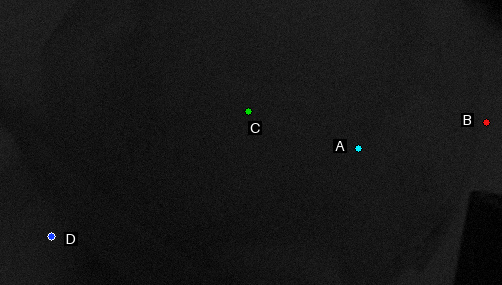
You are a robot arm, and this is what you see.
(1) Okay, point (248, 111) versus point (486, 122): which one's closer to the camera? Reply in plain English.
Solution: Between point (248, 111) and point (486, 122), the one that comes first in depth is point (248, 111).
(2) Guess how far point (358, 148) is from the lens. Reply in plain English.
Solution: The distance between the lens and point (358, 148) is 14.1 cm.
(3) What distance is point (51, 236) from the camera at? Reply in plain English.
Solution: Point (51, 236) appears at a camera distance of 21.1 cm.
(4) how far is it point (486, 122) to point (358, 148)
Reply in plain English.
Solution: The vector from point (486, 122) to point (358, 148) has a length of 16.6 cm.
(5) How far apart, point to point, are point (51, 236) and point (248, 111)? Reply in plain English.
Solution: The vector from point (51, 236) to point (248, 111) has a length of 11.2 cm.
